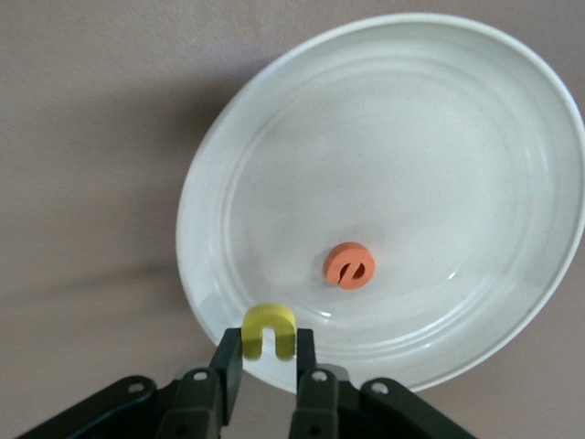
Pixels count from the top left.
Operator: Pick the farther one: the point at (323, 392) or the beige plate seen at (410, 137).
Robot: beige plate seen at (410, 137)
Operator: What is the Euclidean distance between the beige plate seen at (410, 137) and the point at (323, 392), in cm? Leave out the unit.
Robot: 12.1
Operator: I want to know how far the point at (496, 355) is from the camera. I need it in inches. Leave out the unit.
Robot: 9.4
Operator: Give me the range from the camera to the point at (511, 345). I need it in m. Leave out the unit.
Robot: 0.237
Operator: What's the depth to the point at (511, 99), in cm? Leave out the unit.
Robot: 16.0
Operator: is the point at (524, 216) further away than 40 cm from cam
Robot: no
